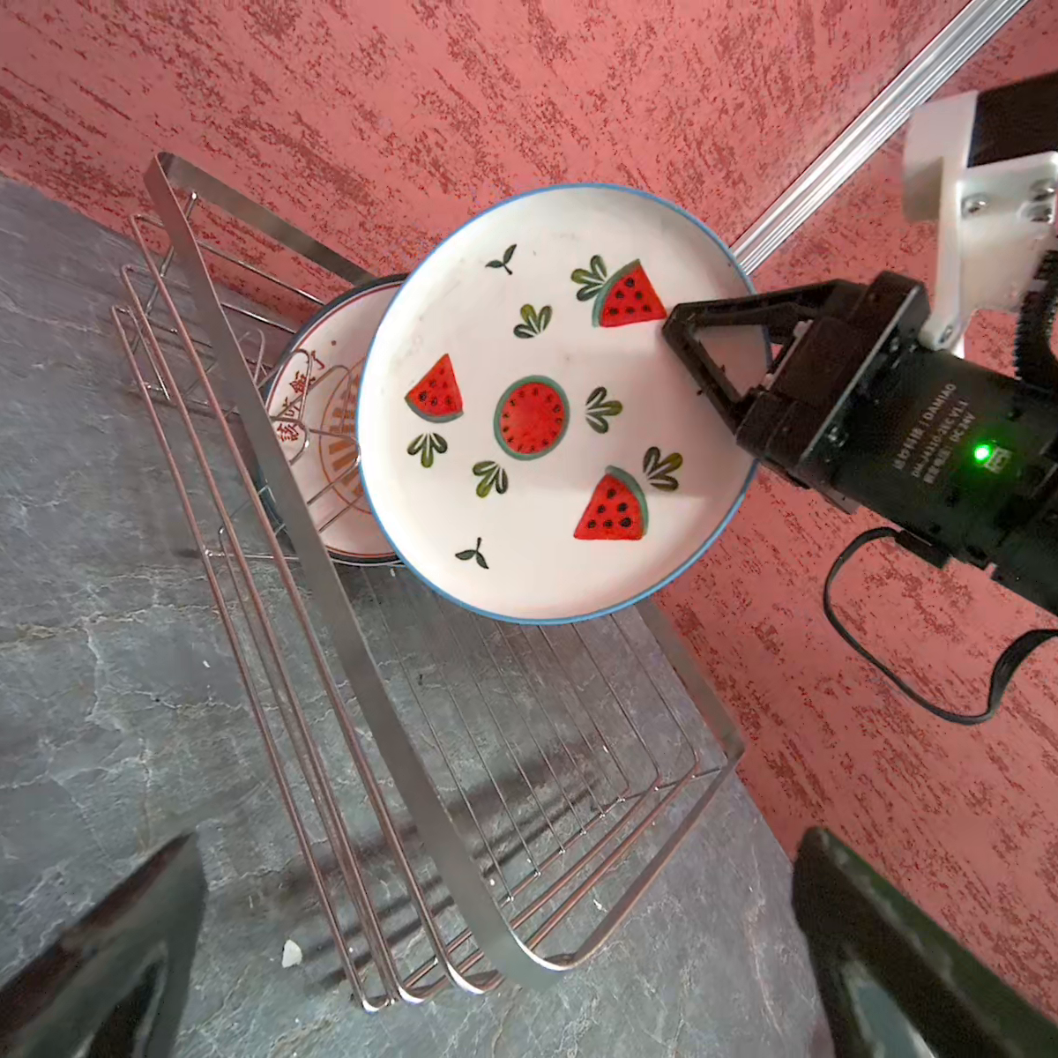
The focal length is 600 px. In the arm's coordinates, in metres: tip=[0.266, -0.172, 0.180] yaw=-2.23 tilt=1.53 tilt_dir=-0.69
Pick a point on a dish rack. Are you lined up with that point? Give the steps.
Dish rack: pixel (502, 769)
Going straight down, the gripper lands: below the picture
Error right in the picture: about 0.164 m
Error up in the picture: about 0.209 m
Picture right, in the arm's axes = (cos(yaw), sin(yaw)) = (cos(-2.23), sin(-2.23)) = (-0.612, -0.790)
Picture up, in the arm's axes = (-sin(yaw), cos(yaw)) = (0.790, -0.612)
Move = error right * picture right + error up * picture up = 0.164 * (-0.612, -0.790) + 0.209 * (0.790, -0.612) = (0.065, -0.257) m
Target = tip + move = (0.266, -0.172) + (0.065, -0.257) = (0.331, -0.429) m
Distance to move = sqrt(0.065^2 + (-0.257)^2) = 0.265 m
Lined up (within 0.02 m)? 0.265 >= 0.02, so no
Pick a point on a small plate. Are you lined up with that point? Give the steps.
Small plate: pixel (555, 468)
Going straight down, the gripper lands: below the picture
Error right in the picture: about 0.048 m
Error up in the picture: about 0.221 m
Picture right, in the arm's axes = (cos(yaw), sin(yaw)) = (cos(-2.23), sin(-2.23)) = (-0.612, -0.790)
Picture up, in the arm's axes = (-sin(yaw), cos(yaw)) = (0.790, -0.612)
Move = error right * picture right + error up * picture up = 0.048 * (-0.612, -0.790) + 0.221 * (0.790, -0.612) = (0.145, -0.173) m
Target = tip + move = (0.266, -0.172) + (0.145, -0.173) = (0.411, -0.345) m
Distance to move = sqrt(0.145^2 + (-0.173)^2) = 0.226 m
Lined up (within 0.02 m)? 0.226 >= 0.02, so no
